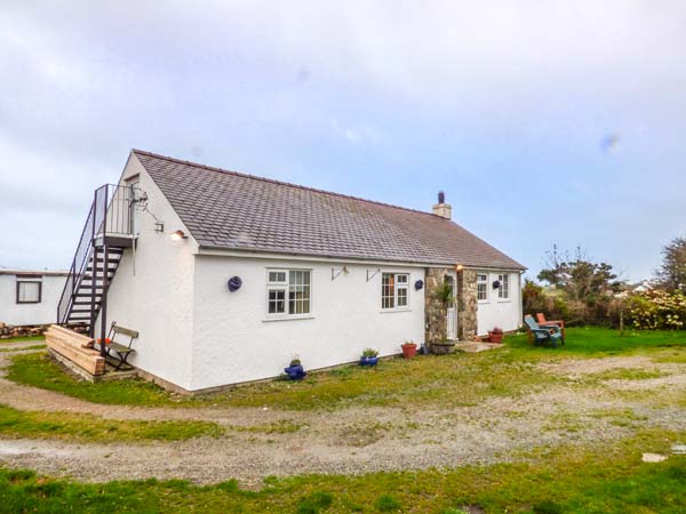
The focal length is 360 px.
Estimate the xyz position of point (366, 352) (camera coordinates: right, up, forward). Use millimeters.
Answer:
(729, -2969, 11234)

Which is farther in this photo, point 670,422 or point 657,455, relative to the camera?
point 670,422

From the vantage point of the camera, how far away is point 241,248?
854 centimetres

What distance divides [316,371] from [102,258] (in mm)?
7284

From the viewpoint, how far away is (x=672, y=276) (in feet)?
71.5

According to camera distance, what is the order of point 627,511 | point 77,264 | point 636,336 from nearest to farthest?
point 627,511, point 77,264, point 636,336

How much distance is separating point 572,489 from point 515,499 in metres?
0.71

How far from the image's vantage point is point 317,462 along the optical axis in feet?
15.5

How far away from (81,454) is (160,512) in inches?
93.4

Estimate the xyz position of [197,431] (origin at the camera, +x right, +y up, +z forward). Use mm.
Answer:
(-2385, -2852, 5910)

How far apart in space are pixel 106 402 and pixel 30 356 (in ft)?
25.2

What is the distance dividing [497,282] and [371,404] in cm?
1232

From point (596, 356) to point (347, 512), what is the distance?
11.9m

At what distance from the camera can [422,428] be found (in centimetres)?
595

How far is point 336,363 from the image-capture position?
35.1 feet

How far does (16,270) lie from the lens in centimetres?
1872

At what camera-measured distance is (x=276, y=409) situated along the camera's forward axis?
279 inches

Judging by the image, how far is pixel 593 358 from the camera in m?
11.8

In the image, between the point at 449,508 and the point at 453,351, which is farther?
the point at 453,351

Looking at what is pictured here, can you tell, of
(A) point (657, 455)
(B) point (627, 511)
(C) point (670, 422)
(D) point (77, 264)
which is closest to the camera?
(B) point (627, 511)

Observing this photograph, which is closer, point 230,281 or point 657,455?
point 657,455

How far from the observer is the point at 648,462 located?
14.9 ft

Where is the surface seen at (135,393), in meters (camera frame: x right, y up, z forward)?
(-4.69, -3.09, 8.17)
